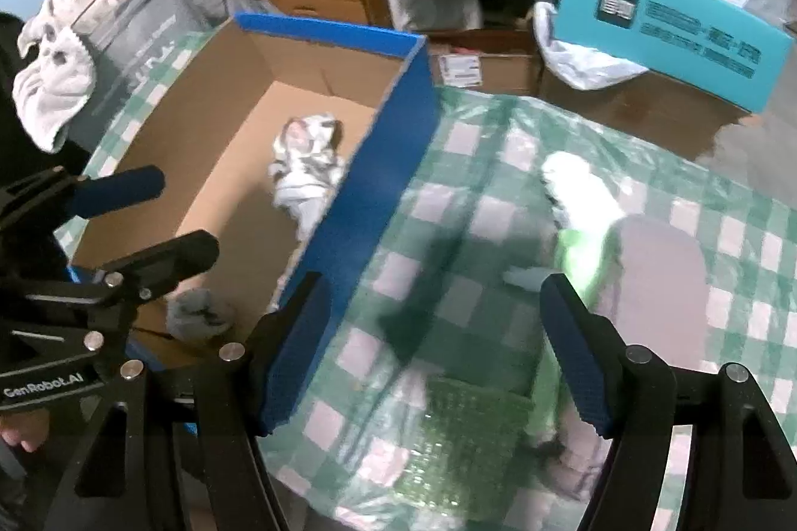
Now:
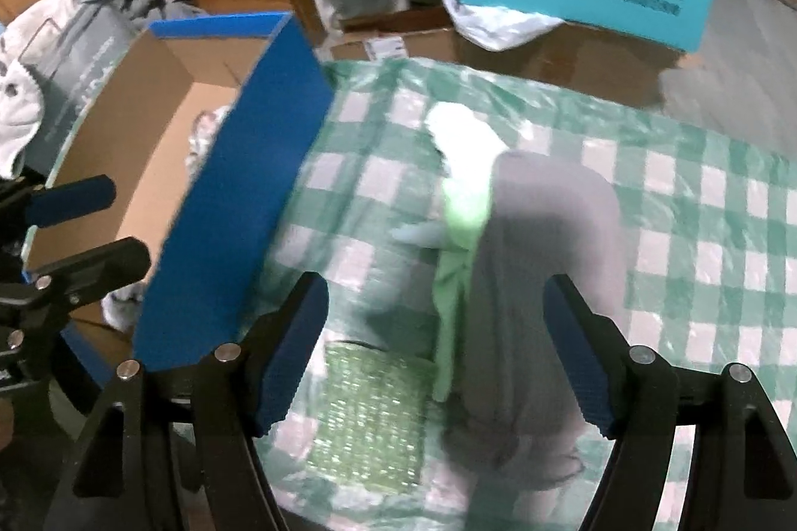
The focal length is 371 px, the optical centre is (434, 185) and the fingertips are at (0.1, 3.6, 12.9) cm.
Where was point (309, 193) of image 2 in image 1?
[413, 224]
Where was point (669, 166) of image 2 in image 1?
[739, 231]
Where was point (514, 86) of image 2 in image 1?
[619, 140]
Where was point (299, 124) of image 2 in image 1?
[406, 149]
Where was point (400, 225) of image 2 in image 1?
[509, 267]
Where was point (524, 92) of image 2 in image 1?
[627, 148]
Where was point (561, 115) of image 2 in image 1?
[657, 174]
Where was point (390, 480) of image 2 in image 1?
[475, 507]
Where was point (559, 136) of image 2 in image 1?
[653, 194]
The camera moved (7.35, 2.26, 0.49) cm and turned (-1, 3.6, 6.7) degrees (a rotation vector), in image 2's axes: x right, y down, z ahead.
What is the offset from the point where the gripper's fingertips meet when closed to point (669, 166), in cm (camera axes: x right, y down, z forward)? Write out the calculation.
Match in image 1: (739, 231)
Lens distortion: too large to triangulate
Depth ≈ 28.0 cm
Right of the camera ≈ 20.8 cm
Down from the camera ≈ -1.7 cm
From the fingertips = (right, down, depth) - fingertips = (20.8, -1.7, 28.0) - (0.1, 3.6, 12.9) = (20.7, -5.3, 15.1) cm
Would the fingertips close on that exact spot? no
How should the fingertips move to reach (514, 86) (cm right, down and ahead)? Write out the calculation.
Match in image 1: (619, 140)
Lens distortion: too large to triangulate
Depth ≈ 31.5 cm
Right of the camera ≈ 7.1 cm
Down from the camera ≈ -8.8 cm
From the fingertips = (right, down, depth) - fingertips = (7.1, -8.8, 31.5) - (0.1, 3.6, 12.9) = (7.0, -12.4, 18.6) cm
Would the fingertips close on that exact spot? no
